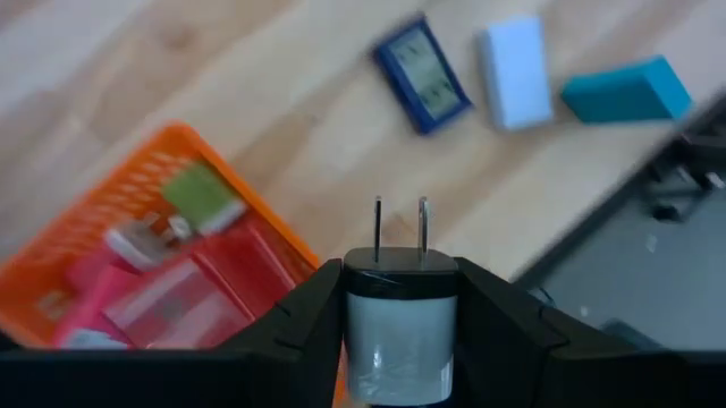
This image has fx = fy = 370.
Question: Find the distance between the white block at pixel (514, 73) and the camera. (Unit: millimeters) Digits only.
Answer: 216

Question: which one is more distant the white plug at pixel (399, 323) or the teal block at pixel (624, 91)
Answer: teal block

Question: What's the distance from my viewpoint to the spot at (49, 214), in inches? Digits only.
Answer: 7.5

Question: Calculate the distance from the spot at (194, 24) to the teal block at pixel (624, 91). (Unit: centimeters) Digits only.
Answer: 23.2

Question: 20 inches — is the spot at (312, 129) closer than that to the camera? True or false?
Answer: True

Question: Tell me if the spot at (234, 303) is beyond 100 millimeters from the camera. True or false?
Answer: True

